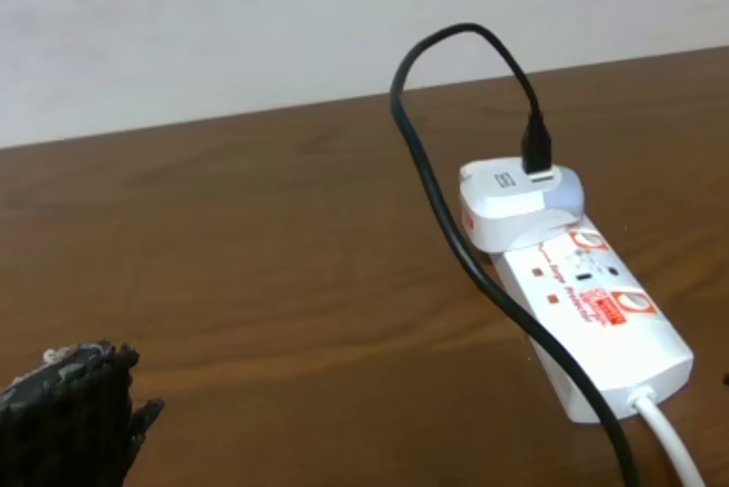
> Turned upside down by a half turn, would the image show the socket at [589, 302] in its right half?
no
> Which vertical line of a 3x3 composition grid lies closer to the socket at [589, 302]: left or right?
right
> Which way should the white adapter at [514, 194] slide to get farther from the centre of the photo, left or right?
right
